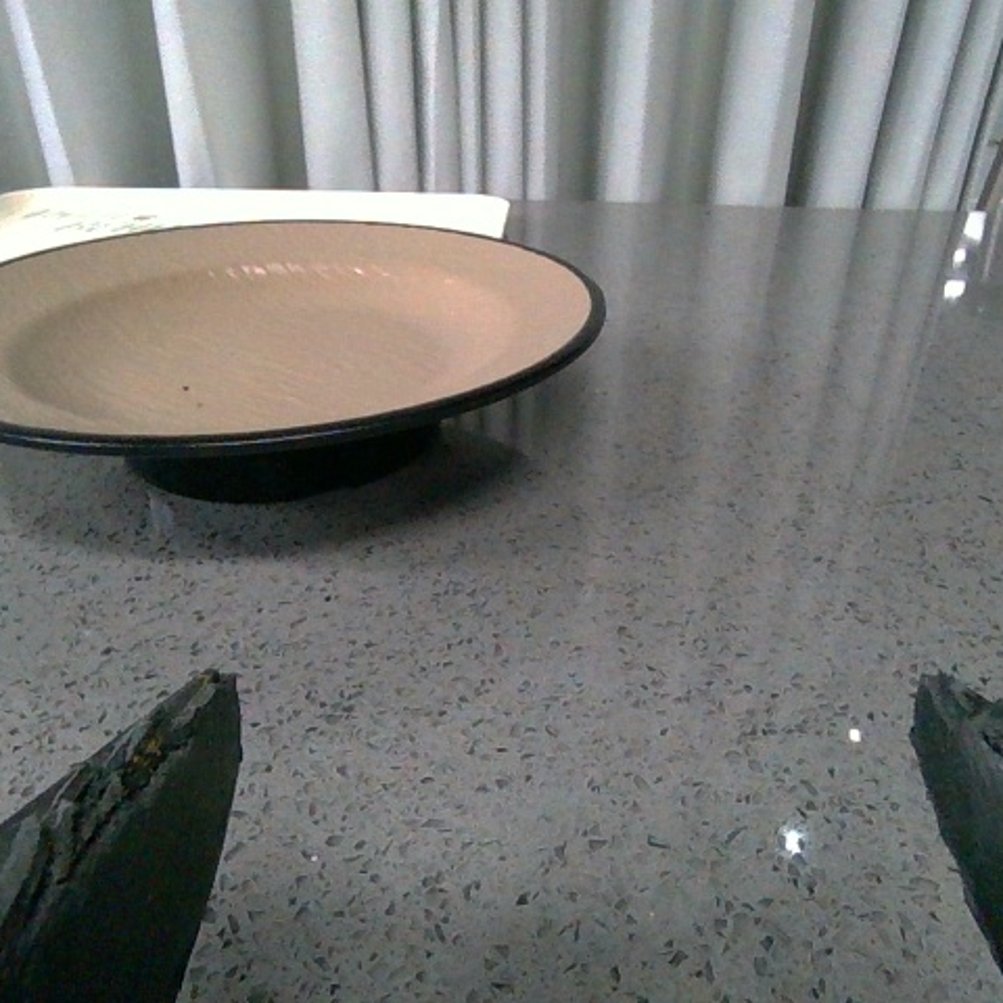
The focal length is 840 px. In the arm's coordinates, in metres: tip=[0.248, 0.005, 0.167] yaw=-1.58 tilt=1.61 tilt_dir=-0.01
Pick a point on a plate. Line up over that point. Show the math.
Plate: at (262, 324)
Spot straight below the gripper: (553, 994)
Offset right in the picture ~ -0.103 m
Offset up in the picture ~ 0.253 m
Picture right, in the arm's axes = (cos(yaw), sin(yaw)) = (cos(-1.58), sin(-1.58)) = (-0.009, -1.000)
Picture up, in the arm's axes = (-sin(yaw), cos(yaw)) = (1.000, -0.009)
Move = offset right * picture right + offset up * picture up = -0.103 * (-0.009, -1.000) + 0.253 * (1.000, -0.009) = (0.254, 0.101) m
Goal = tip + move = (0.248, 0.005) + (0.254, 0.101) = (0.502, 0.106) m
Distance to move = sqrt(0.254**2 + 0.101**2) = 0.273 m
Lined up before the move (within 0.02 m)? 0.273 >= 0.02, so no
